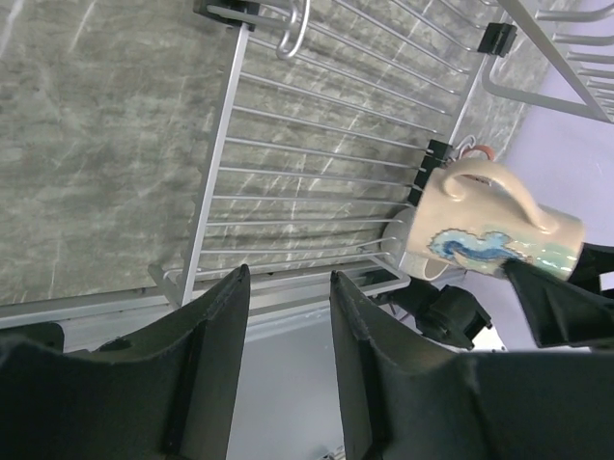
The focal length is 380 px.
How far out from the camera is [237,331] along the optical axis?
4.78 inches

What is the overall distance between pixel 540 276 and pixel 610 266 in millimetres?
110

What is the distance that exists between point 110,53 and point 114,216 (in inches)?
4.73

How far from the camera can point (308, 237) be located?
463 millimetres

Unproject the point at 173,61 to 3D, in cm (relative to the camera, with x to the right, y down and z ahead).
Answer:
(-9.8, -12.3, 27.4)

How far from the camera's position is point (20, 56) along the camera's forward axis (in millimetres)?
220

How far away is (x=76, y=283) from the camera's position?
303mm

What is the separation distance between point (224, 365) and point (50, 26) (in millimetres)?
237

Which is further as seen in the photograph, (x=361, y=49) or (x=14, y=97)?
(x=361, y=49)

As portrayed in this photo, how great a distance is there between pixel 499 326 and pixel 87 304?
81.0 centimetres

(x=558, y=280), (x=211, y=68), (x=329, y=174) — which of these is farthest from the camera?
(x=329, y=174)

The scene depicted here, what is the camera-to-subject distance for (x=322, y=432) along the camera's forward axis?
765 mm

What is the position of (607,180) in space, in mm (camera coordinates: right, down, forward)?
(541, -89, 677)

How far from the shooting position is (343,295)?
112 millimetres

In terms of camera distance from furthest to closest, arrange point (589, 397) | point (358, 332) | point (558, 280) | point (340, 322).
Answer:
point (558, 280)
point (340, 322)
point (358, 332)
point (589, 397)

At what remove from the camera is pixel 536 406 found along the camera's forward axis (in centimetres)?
3.1

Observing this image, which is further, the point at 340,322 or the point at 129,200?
the point at 129,200

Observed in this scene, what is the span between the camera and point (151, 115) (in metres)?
0.28

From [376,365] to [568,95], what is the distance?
2.819 ft

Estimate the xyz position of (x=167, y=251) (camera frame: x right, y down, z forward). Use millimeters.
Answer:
(-128, 19, 344)

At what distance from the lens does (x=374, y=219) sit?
0.52 metres

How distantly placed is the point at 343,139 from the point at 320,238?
127mm
